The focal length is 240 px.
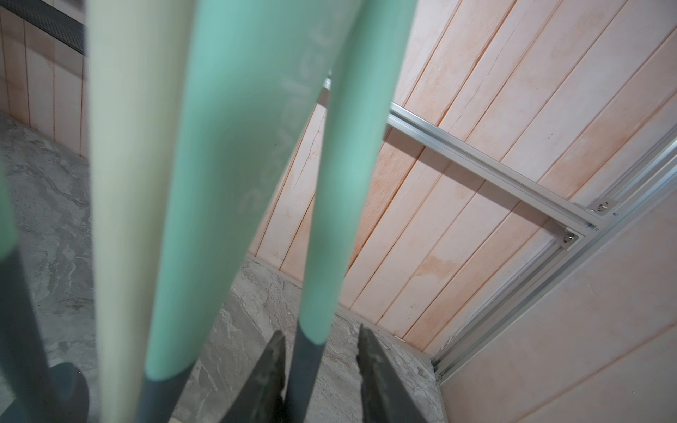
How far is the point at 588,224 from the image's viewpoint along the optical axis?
1.223 ft

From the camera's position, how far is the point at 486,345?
473 mm

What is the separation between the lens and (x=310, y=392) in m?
0.066

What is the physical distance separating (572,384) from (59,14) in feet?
3.321

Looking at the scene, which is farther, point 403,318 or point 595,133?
point 403,318

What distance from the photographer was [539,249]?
422mm

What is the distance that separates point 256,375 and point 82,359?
37.5 cm

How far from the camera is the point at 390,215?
46.6 cm

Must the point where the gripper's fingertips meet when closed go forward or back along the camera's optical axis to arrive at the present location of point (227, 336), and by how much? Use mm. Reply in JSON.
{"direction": "forward", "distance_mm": 283}

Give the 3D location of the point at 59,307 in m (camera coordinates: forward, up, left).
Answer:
(0.312, -0.123, 0.351)

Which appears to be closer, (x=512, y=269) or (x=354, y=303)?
(x=512, y=269)

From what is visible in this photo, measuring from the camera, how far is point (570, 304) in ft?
1.262

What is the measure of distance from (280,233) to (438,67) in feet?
1.353

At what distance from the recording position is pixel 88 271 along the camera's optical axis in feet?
1.188

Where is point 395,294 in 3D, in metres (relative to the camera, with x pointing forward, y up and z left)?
(0.515, -0.175, -0.155)

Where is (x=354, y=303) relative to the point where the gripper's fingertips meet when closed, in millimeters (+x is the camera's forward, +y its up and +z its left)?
(448, -153, -68)

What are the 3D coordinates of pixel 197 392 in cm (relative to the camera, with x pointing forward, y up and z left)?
(30.6, -22.2, 16.5)

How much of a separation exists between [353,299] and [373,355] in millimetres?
490

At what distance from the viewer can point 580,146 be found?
36.6 cm

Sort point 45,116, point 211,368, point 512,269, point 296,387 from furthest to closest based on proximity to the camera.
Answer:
point 45,116 > point 512,269 > point 211,368 > point 296,387

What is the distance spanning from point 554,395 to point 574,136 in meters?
0.367

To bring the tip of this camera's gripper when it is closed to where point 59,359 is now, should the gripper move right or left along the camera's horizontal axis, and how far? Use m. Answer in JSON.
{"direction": "left", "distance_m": 0.309}

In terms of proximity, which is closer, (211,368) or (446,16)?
(211,368)

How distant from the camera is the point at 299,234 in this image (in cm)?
51.6

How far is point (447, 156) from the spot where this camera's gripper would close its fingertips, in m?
0.379

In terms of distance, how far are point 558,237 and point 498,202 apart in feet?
0.375

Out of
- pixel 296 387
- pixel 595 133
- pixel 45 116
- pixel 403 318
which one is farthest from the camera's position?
pixel 45 116
